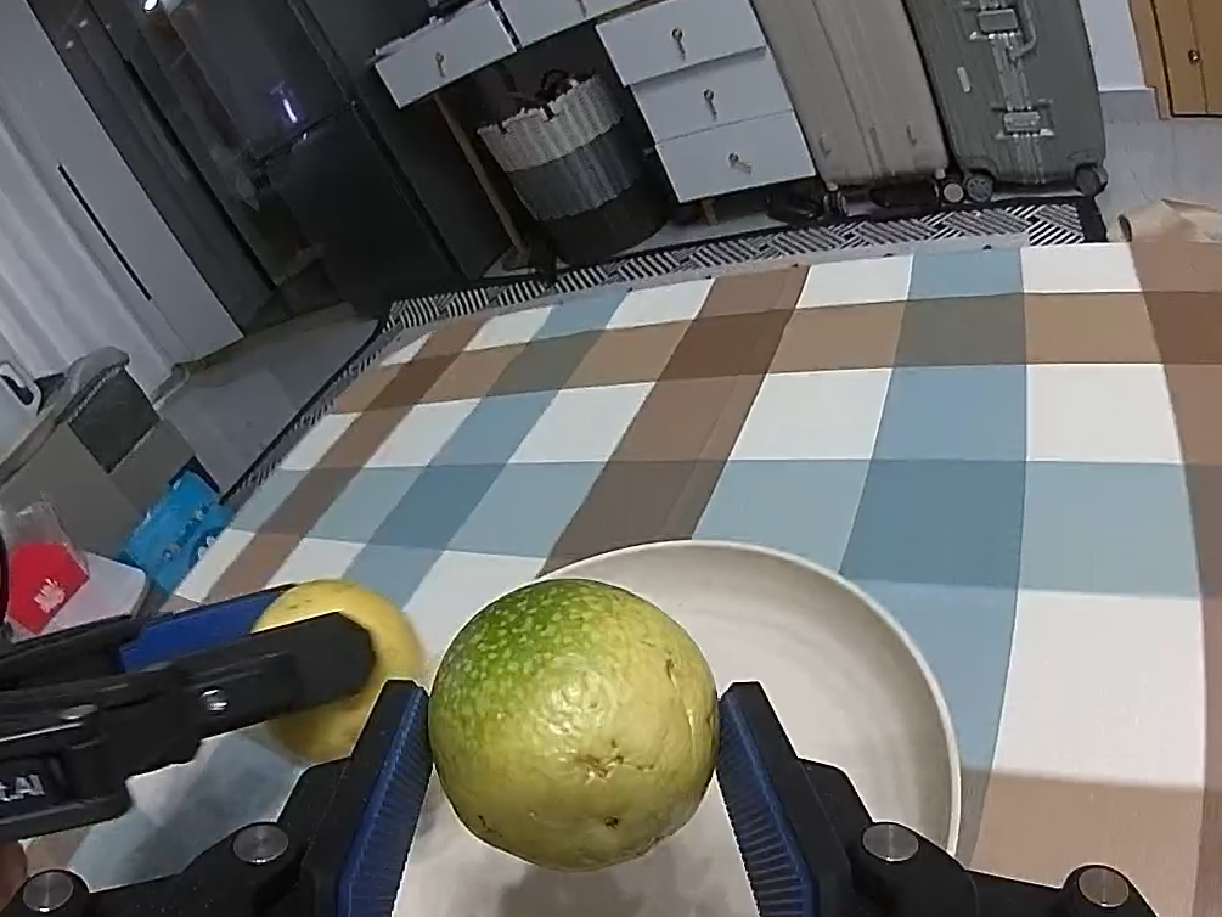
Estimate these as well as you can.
Q1. If a crop box centered on the green-yellow fruit located at (x=573, y=707) were slid until it was centered on the yellow fruit located at (x=324, y=733), would it slide right or left?
A1. left

Q2. From the camera's view, is the claim 'the yellow fruit located at (x=324, y=733) is not right of the green-yellow fruit located at (x=573, y=707)' mistaken?
A2. no

